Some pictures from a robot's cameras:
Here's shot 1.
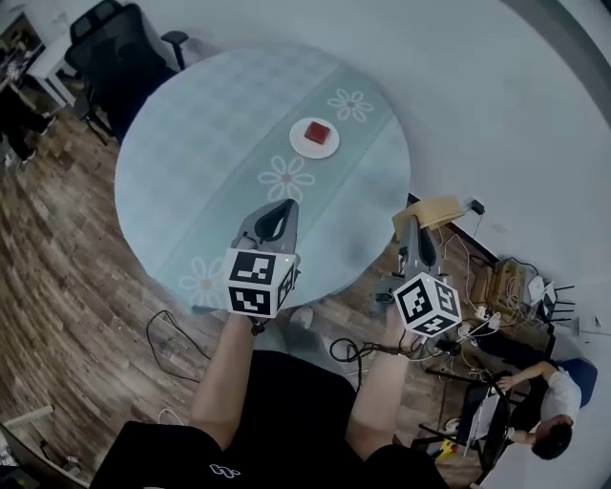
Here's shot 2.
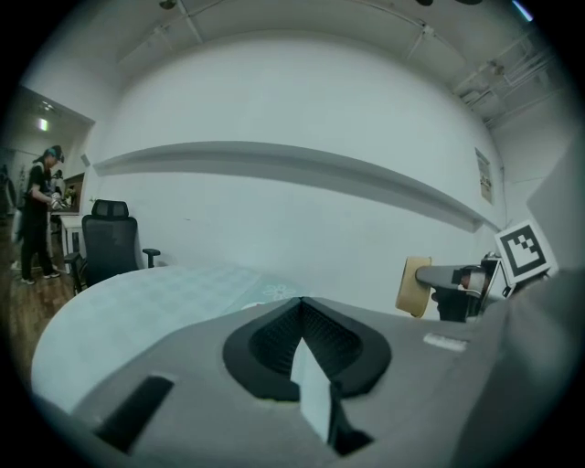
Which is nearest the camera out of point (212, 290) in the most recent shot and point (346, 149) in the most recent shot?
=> point (212, 290) in the most recent shot
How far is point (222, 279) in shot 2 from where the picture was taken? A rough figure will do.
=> about 0.65 meters
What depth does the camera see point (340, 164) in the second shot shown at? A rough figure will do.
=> about 0.80 meters
